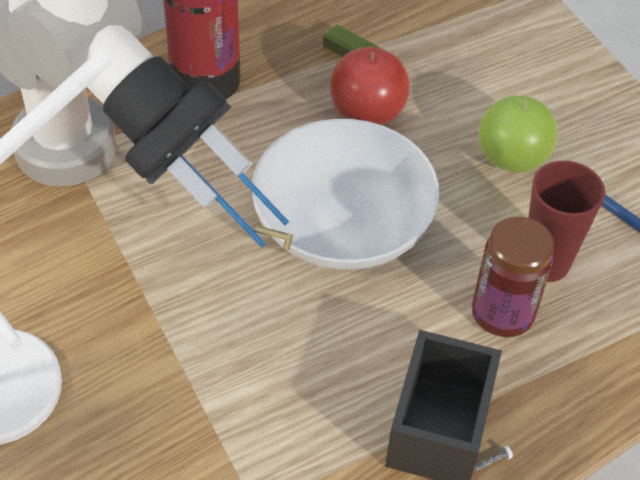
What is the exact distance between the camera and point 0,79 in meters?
1.441

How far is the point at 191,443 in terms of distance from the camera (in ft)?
3.420

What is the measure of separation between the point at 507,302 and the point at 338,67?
1.071 ft

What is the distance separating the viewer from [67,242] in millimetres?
1172

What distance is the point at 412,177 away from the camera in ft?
3.946

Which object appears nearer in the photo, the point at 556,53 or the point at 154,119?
the point at 154,119

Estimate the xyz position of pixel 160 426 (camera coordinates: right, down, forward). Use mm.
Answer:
(-140, 163, 1052)

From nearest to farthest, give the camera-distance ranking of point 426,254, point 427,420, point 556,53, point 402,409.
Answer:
point 402,409
point 427,420
point 426,254
point 556,53

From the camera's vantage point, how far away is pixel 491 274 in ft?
3.462

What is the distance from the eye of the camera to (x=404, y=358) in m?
1.102

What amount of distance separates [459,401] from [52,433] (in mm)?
359

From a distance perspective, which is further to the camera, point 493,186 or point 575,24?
point 575,24

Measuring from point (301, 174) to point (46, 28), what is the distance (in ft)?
1.046

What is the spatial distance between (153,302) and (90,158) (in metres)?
0.170

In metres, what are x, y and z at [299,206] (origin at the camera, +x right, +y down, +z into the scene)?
(-0.021, -0.034, 1.202)

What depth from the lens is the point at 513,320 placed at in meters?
1.090

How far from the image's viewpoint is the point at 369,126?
1.214m
